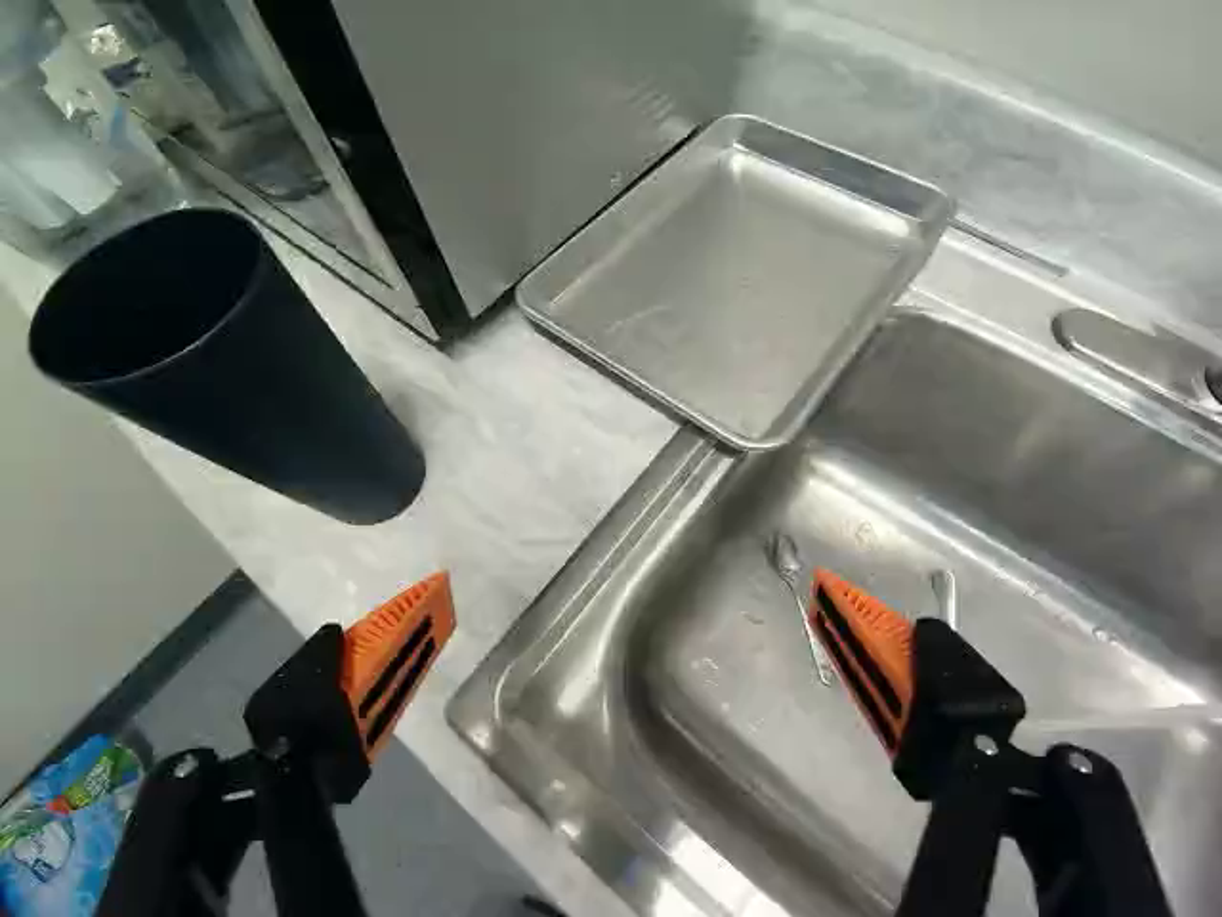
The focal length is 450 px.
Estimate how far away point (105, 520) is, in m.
0.800
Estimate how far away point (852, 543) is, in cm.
49.1
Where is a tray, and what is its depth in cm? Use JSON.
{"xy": [732, 281], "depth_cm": 37.7}
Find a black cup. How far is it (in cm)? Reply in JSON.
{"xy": [180, 325], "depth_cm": 20.7}
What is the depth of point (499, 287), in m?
0.331
